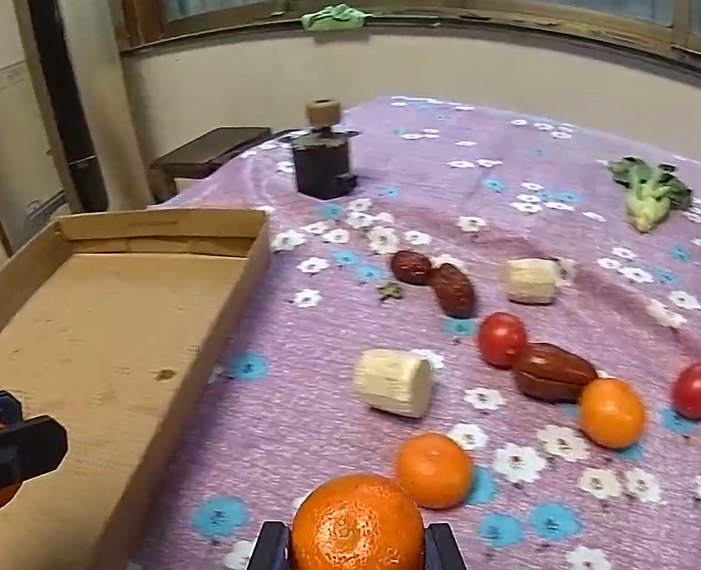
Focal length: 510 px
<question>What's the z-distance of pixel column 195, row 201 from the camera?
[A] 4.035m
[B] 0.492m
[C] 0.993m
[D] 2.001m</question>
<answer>[B] 0.492m</answer>
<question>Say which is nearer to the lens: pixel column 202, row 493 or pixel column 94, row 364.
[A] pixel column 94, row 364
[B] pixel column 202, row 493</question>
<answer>[B] pixel column 202, row 493</answer>
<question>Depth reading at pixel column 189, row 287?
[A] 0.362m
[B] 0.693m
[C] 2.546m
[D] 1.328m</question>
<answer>[A] 0.362m</answer>
